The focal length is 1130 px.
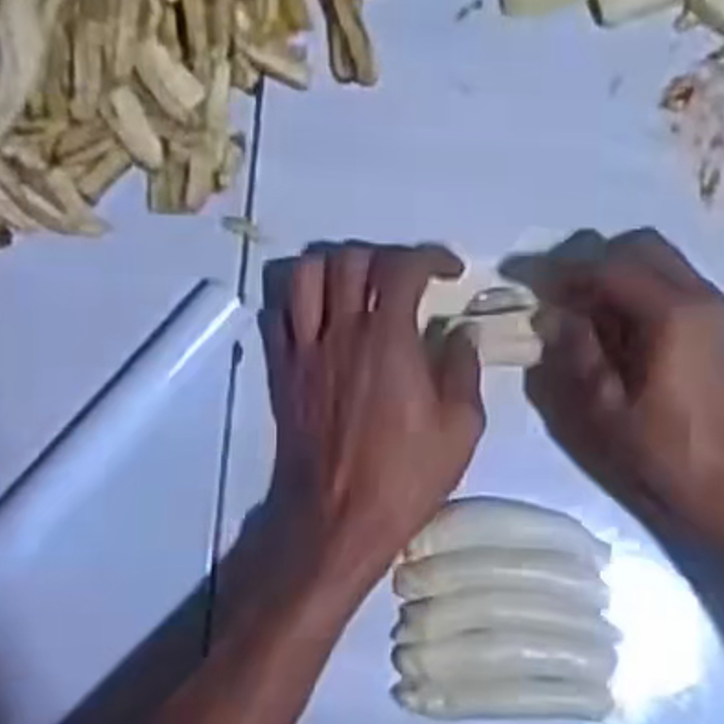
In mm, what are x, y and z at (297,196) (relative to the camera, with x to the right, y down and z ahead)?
(-30, -78, 561)

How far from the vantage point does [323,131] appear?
1.842ft

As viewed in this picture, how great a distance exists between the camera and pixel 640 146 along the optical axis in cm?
56.2

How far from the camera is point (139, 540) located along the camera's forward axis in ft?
1.77

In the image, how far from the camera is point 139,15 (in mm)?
526

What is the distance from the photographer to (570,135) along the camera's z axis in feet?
1.85

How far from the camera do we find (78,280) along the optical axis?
546 mm

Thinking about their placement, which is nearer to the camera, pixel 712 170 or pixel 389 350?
pixel 389 350

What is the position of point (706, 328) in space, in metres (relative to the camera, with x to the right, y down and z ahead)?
(0.149, -0.014, 0.478)

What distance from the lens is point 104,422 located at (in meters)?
0.55

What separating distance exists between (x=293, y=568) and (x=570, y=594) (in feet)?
0.46

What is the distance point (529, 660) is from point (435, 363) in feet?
0.48

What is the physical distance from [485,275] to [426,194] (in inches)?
1.93

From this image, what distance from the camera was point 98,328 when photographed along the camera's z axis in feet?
1.80

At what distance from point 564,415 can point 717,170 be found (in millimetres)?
154

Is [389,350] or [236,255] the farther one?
[236,255]

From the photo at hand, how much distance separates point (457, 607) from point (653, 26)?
0.989 feet

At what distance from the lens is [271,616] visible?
471 millimetres

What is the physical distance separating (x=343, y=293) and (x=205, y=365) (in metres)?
0.09

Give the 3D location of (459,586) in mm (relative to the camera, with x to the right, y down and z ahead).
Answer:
(46, 106, 521)
